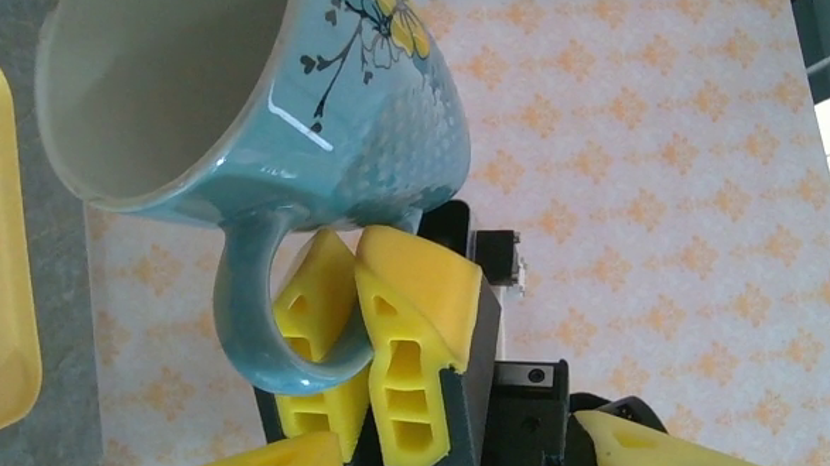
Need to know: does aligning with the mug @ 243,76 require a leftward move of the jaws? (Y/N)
Y.
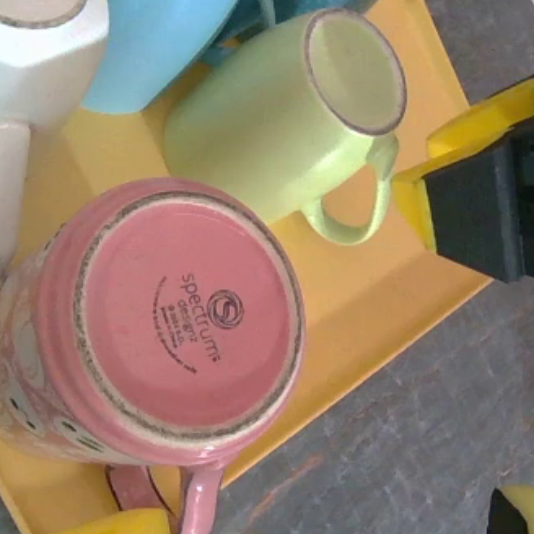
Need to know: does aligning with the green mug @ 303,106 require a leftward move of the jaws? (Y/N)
Y.
